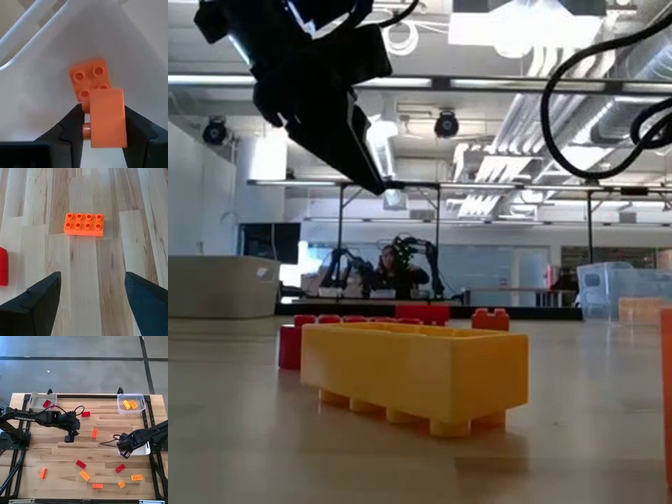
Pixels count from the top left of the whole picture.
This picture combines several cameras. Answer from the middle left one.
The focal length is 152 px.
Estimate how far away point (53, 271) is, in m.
0.250
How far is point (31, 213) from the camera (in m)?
0.289
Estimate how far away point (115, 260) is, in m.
0.240
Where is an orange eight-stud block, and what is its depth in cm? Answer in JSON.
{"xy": [84, 224], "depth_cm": 24.3}
